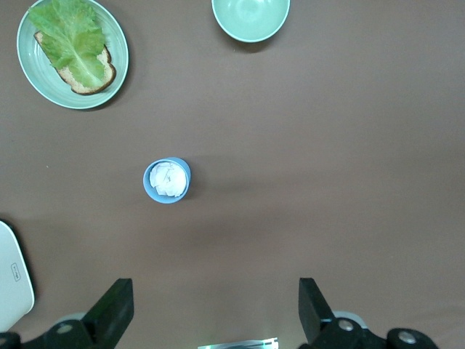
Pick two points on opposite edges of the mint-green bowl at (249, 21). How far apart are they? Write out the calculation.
True span ≈ 11.8 cm
Edge pixels: (217, 21), (284, 21)
Span in the image = 284 − 217 = 67 px
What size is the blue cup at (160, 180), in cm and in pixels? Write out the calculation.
True span ≈ 8.2 cm
Edge pixels: (143, 180), (189, 180)
Span in the image = 189 − 143 = 46 px
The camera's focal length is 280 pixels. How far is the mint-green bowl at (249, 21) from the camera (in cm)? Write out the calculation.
Distance from the camera = focal length × true span / span in the image = 280 × 11.8 / 67 = 49.3 cm
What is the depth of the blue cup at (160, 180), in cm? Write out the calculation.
Distance from the camera = focal length × true span / span in the image = 280 × 8.2 / 46 = 49.9 cm
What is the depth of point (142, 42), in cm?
53.5
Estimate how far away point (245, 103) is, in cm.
56.5
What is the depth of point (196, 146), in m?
0.579
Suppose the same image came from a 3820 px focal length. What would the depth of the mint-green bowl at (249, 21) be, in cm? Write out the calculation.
Distance from the camera = focal length × true span / span in the image = 3820 × 11.8 / 67 = 672.8 cm
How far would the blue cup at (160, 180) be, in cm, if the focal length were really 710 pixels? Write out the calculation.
Distance from the camera = focal length × true span / span in the image = 710 × 8.2 / 46 = 126.6 cm
